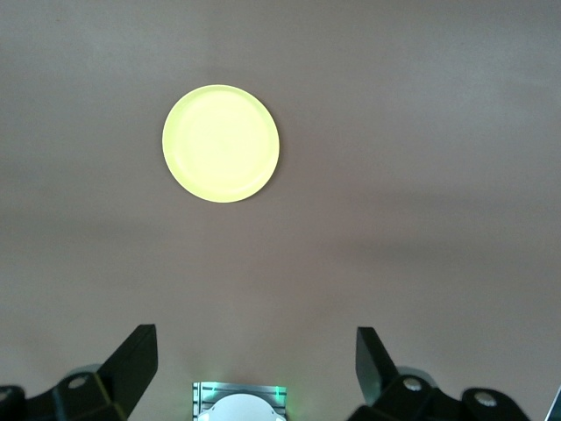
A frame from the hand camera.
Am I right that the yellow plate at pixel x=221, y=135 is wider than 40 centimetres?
no
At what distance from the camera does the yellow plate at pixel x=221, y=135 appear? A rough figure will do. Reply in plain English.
The photo places the yellow plate at pixel x=221, y=135 at a depth of 54 centimetres.
